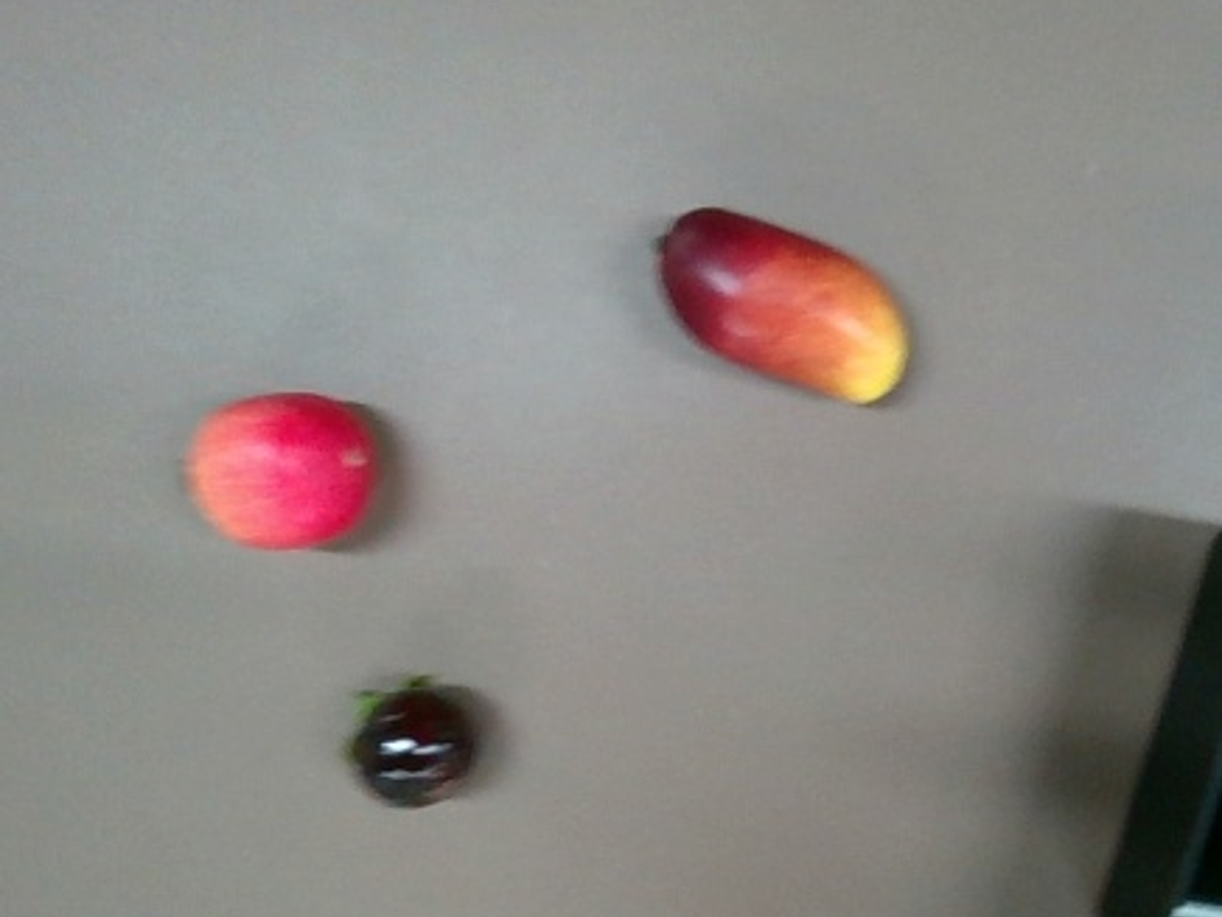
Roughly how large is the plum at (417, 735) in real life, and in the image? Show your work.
Real size ≈ 6.0 cm
Edges: (394, 806), (434, 686)
Apparent size = √((434 - 394)² + (806 - 686)²) = 126 px
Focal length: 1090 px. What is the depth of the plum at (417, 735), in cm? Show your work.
Distance = focal length × real size / apparent size = 1090 × 6.0 / 126 = 51.9 cm
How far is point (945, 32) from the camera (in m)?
0.50
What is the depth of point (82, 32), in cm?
51.2
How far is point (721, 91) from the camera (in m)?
0.51
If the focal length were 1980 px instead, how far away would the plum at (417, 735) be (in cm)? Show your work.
Distance = focal length × real size / apparent size = 1980 × 6.0 / 126 = 94.3 cm
